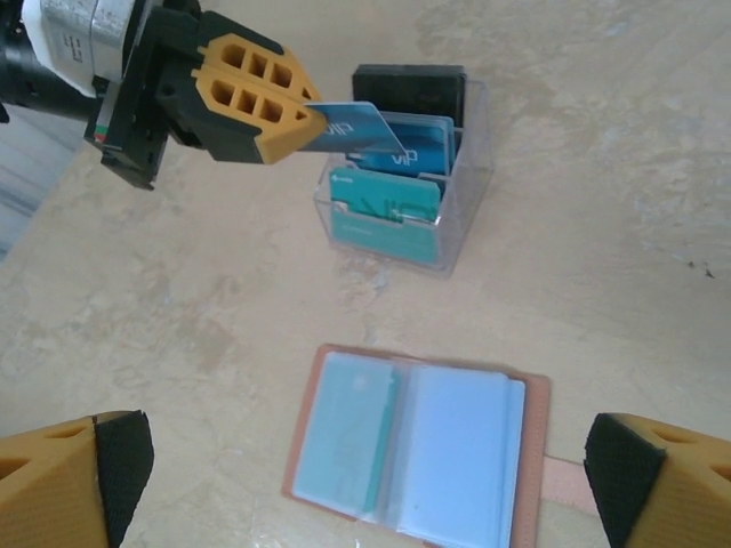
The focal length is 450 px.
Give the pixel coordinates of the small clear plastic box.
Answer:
(408, 183)

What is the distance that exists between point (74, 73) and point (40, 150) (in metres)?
0.590

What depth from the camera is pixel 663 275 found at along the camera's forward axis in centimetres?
25.9

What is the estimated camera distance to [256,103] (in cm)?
21.2

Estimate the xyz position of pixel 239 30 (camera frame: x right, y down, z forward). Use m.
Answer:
(-0.058, -0.114, 0.211)

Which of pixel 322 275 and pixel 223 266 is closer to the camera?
pixel 322 275

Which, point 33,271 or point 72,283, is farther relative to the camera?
point 33,271

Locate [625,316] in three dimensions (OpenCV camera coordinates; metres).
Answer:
(0.152, 0.026, 0.259)

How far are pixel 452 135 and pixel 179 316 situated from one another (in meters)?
0.289

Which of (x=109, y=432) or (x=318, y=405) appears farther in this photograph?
(x=318, y=405)

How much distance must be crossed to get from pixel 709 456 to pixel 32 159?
2.643 ft

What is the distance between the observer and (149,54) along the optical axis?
196 millimetres

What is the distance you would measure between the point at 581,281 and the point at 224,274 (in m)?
0.294

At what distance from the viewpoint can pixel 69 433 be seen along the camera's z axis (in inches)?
3.17

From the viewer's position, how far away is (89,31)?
15.4 cm

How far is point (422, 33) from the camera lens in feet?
1.393

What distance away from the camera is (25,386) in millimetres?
471

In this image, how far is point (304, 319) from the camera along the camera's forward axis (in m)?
0.354
